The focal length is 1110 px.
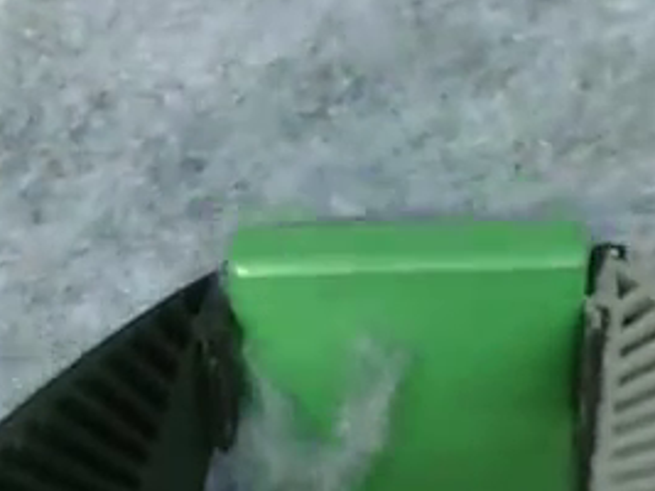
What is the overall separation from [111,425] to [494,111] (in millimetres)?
48

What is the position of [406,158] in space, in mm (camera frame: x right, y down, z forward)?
(8, -9, 113)

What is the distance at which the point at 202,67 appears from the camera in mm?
107

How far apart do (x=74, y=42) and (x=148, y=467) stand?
40mm

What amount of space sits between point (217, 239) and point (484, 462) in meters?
0.037

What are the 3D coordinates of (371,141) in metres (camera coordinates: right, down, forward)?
(0.005, -0.011, 0.112)

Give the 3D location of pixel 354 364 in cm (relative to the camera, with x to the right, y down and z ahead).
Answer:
(0.3, 1.2, 11.4)

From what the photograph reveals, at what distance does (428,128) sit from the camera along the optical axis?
4.39 inches

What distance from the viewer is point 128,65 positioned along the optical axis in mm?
107

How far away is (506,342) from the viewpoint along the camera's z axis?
0.111 metres

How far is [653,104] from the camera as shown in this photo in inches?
4.34

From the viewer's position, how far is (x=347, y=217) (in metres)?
0.117

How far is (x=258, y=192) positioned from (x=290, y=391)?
21 mm

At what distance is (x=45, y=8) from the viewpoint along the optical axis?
10.3cm

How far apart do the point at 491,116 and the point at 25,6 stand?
0.153 feet

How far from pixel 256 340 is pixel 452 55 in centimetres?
3.5

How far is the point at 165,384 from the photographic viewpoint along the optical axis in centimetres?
10.8

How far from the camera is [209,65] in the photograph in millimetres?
107
